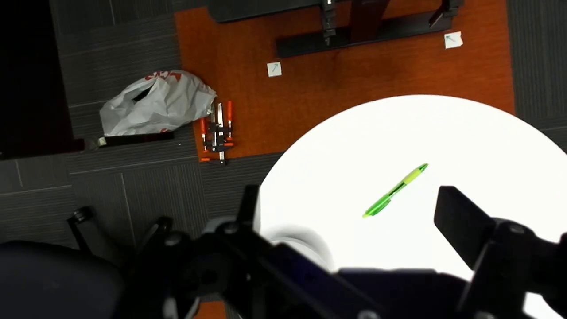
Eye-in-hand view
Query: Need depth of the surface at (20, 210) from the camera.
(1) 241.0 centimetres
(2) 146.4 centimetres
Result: (2)
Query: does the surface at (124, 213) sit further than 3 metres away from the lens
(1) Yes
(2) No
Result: (2)
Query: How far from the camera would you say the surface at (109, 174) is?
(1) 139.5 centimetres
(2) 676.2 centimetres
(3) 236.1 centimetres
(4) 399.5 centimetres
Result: (1)
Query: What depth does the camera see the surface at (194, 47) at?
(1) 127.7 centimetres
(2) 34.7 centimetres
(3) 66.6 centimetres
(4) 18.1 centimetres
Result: (1)
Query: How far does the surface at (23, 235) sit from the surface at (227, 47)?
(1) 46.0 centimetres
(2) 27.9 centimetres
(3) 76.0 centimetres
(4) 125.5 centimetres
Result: (4)
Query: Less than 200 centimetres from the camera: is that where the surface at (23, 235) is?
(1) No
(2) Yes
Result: (2)
